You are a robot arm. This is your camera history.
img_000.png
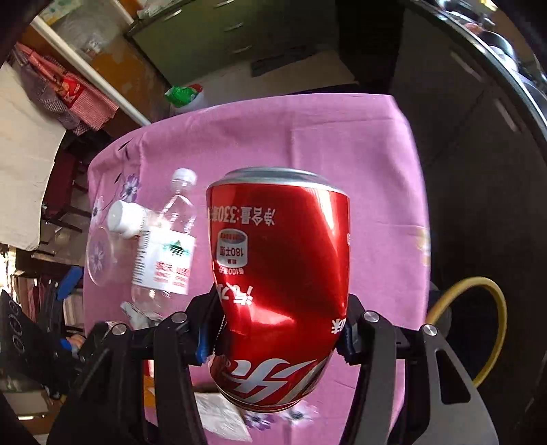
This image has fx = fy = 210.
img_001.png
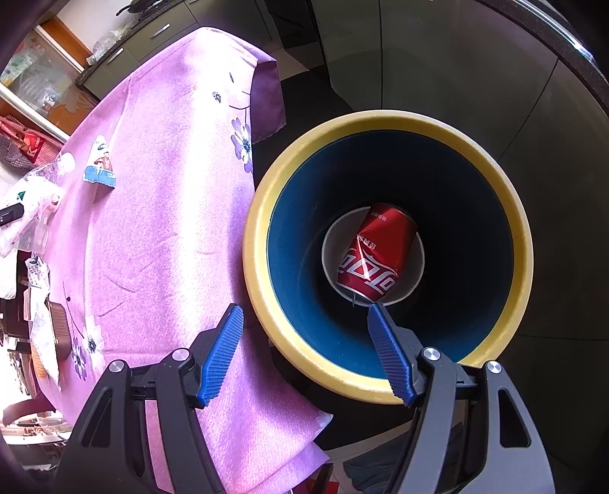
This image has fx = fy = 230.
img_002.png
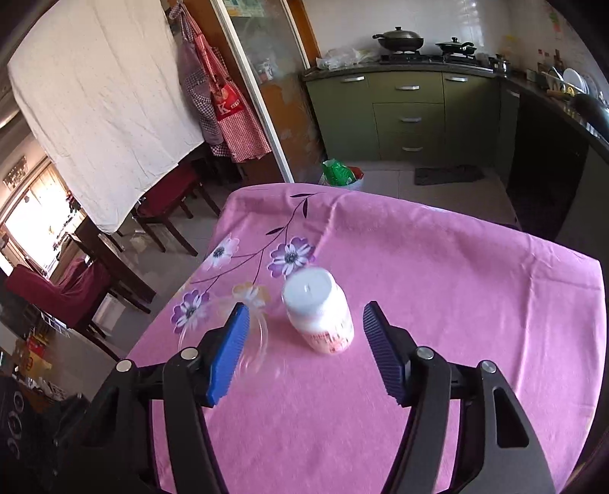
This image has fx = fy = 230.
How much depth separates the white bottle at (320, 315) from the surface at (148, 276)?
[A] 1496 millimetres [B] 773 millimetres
A
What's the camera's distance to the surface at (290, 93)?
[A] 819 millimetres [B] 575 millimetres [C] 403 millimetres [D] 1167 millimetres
D
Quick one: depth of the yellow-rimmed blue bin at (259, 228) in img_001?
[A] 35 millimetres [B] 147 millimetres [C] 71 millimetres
B
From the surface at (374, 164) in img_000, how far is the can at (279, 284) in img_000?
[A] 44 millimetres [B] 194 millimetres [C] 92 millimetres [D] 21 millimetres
B
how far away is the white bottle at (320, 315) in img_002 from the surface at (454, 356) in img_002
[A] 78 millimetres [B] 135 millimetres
B
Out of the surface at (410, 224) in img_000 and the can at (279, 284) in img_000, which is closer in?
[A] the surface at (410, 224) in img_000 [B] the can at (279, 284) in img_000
B
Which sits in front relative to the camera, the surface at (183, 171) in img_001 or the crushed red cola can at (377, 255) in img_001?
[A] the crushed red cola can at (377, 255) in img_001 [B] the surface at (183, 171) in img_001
B
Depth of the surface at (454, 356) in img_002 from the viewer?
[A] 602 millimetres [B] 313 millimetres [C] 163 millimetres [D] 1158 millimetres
C
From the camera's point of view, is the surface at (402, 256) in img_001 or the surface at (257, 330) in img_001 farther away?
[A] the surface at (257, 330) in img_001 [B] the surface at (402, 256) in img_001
B
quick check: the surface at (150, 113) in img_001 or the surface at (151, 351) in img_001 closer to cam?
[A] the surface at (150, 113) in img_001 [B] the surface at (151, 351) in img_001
B
